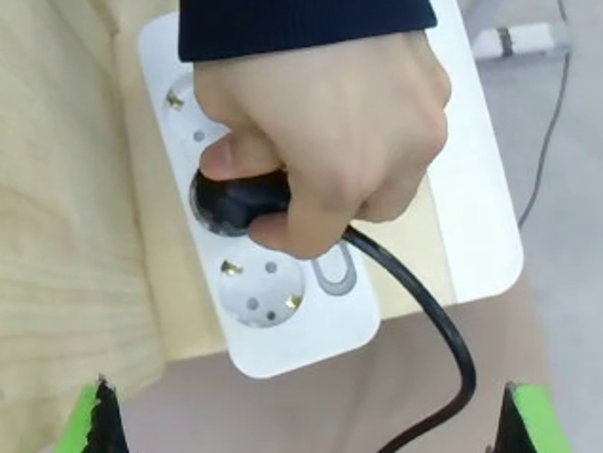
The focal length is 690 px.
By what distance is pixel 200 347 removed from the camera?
0.985 ft

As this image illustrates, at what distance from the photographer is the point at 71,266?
0.658 ft

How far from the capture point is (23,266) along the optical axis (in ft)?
0.53

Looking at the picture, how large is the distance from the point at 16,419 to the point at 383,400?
27.1 centimetres

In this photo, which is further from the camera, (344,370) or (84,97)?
(344,370)

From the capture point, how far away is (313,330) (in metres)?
0.29

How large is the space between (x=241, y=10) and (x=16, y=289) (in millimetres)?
93

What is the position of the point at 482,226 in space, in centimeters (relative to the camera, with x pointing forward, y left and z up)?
(33.7, -9.1, 0.0)

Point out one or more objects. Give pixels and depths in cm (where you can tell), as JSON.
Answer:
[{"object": "power strip", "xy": [275, 304], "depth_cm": 29.4}, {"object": "round black plug", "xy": [241, 198]}]

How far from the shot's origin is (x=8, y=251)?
0.15 metres

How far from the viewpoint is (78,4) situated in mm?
272

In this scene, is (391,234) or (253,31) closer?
(253,31)

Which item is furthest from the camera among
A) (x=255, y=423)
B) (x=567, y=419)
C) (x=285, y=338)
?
(x=567, y=419)

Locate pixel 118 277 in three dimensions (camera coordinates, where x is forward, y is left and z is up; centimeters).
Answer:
(25.5, 7.0, -2.0)

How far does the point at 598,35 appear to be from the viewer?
1.37 meters

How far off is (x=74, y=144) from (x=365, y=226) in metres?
0.16

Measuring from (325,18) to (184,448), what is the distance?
0.28 meters

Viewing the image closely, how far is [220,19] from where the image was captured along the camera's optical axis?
0.18m
